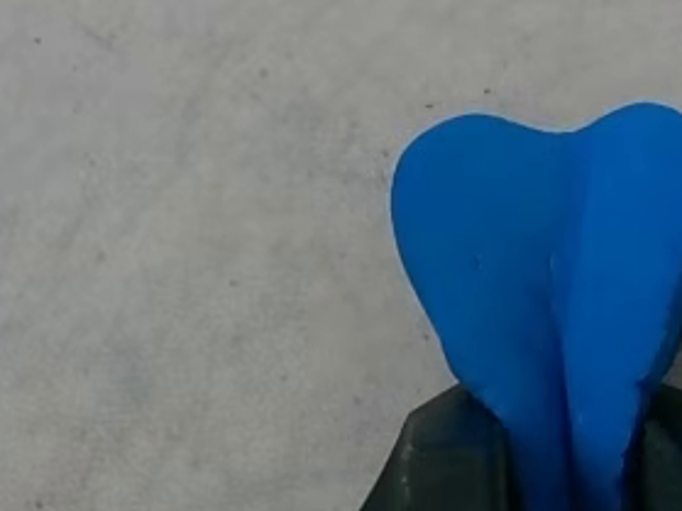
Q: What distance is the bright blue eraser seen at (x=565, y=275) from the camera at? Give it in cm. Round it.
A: It's 9 centimetres away.
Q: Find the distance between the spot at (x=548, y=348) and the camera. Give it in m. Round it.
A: Roughly 0.09 metres.
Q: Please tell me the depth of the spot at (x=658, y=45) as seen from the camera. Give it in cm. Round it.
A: Maybe 13 centimetres.
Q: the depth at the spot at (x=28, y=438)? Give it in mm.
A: Approximately 131 millimetres.
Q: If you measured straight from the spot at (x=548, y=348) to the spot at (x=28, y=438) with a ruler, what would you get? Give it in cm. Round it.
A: Estimated: 8 centimetres.
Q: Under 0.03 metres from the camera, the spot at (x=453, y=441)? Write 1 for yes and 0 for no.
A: 0
